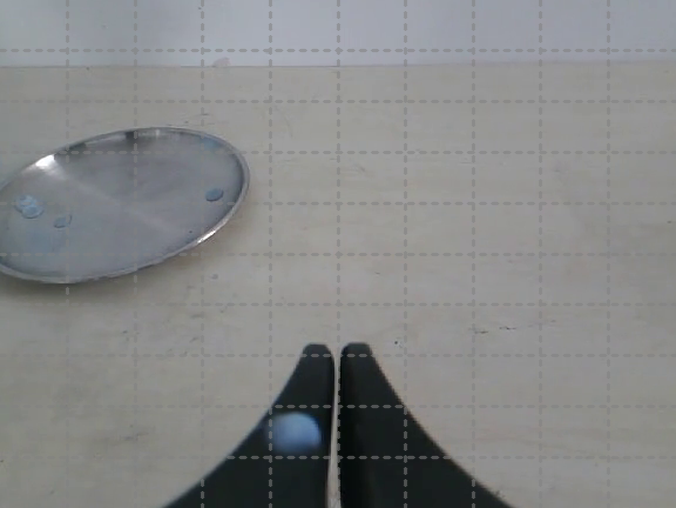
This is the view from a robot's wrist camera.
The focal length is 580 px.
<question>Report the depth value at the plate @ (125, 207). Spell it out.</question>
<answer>Forty-six centimetres.</answer>
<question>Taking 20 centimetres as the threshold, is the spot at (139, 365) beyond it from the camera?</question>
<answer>Yep.</answer>
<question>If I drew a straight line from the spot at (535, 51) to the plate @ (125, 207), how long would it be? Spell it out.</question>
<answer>Forty-five centimetres.</answer>
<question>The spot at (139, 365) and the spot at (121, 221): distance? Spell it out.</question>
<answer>Fifteen centimetres.</answer>
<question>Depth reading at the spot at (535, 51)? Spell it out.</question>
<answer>Sixty-two centimetres.</answer>
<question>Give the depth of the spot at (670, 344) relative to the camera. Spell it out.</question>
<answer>Thirty-two centimetres.</answer>
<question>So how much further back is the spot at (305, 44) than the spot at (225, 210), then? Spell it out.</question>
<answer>Twenty centimetres.</answer>
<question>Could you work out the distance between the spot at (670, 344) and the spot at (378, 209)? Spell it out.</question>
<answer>Twenty-one centimetres.</answer>
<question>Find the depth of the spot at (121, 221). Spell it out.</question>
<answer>Forty-four centimetres.</answer>
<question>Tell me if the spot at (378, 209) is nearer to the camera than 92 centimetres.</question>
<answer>Yep.</answer>
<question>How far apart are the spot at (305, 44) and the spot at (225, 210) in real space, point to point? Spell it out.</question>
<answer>Twenty-nine centimetres.</answer>
